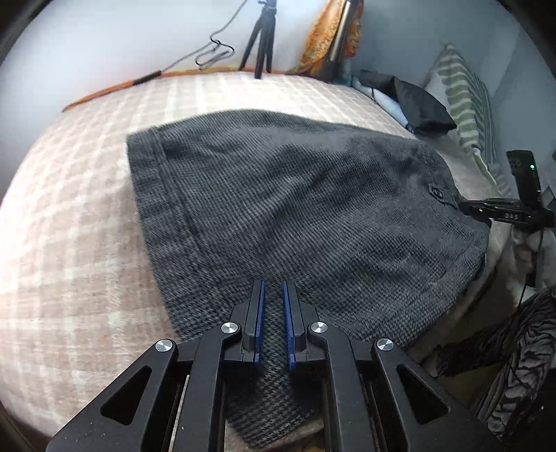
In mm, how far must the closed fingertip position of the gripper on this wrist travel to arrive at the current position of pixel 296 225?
43

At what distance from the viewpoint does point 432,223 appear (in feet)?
0.56

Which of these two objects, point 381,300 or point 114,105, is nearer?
point 381,300

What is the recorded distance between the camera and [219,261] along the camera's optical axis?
115 mm

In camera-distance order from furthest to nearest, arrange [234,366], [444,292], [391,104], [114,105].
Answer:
[391,104]
[114,105]
[444,292]
[234,366]

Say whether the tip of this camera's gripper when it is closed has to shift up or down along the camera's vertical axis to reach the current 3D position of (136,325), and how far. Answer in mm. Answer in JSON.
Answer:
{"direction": "down", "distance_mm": 24}

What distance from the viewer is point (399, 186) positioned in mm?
191

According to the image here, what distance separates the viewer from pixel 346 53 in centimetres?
40.3

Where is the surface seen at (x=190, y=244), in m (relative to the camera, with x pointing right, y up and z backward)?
(-0.048, -0.008, -0.115)

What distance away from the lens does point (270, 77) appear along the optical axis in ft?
1.26

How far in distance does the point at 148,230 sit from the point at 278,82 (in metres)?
0.40

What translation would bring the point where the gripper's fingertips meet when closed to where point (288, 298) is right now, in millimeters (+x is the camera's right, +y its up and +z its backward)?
(7, 1, 29)

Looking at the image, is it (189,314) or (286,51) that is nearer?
(189,314)

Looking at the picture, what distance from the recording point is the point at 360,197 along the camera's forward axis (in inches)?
6.79

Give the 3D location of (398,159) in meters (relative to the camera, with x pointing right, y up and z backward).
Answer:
(0.146, 0.082, -0.209)

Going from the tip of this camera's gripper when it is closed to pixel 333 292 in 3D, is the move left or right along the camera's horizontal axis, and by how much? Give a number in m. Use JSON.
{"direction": "right", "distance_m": 0.037}

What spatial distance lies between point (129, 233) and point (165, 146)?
2.88 inches

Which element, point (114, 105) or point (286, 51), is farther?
point (286, 51)

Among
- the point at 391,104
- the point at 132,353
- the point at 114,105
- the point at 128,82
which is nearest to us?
the point at 132,353

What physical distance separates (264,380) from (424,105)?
24.60 inches

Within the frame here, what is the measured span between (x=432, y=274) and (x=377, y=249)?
0.190 feet

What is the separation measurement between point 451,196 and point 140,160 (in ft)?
1.14

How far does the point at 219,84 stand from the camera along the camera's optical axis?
31.7 cm

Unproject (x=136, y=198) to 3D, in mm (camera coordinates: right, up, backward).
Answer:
(-91, 21, -120)

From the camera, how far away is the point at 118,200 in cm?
14.9

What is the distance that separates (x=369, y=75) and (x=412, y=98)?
14.2cm

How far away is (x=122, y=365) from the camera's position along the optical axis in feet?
0.28
